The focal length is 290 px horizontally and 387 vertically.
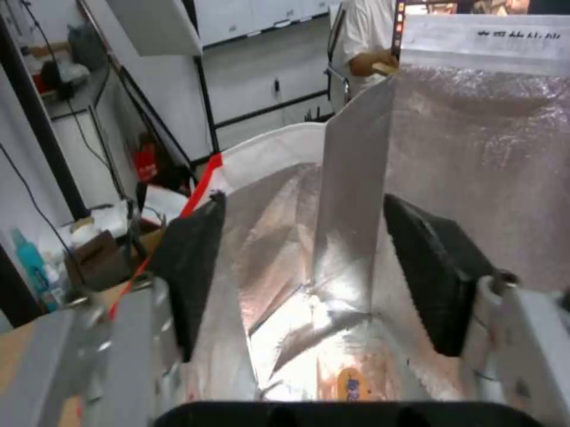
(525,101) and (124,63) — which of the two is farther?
(124,63)

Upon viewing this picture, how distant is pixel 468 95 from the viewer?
286 millimetres

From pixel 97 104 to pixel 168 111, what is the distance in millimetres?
1061

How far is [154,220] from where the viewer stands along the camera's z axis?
5.178ft

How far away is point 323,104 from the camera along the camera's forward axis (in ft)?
10.296

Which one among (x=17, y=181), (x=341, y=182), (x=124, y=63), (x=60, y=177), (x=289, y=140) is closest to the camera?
(x=289, y=140)

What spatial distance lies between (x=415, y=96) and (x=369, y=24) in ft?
5.254

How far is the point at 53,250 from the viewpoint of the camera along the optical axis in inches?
34.89

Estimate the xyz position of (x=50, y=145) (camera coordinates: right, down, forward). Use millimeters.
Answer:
(-845, -174, 1037)

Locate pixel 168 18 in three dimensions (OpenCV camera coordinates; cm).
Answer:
(-54.0, -66.3, 133.0)

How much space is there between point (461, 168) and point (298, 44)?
279.0 centimetres

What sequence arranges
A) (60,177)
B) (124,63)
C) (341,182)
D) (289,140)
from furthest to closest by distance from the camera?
(124,63), (60,177), (341,182), (289,140)

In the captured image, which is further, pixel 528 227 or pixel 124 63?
pixel 124 63

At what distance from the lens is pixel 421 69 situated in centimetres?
29.9

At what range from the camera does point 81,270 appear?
2.733 feet

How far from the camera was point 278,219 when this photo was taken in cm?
29.7

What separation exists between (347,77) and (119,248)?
149.4 centimetres

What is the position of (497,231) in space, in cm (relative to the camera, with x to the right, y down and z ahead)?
(21.9, 1.7, 29.7)

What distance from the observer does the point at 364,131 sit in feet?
1.031

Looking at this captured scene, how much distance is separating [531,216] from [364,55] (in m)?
1.575

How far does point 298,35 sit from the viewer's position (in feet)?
9.177

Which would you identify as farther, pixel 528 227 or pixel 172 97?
pixel 172 97

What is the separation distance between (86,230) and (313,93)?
2536 mm
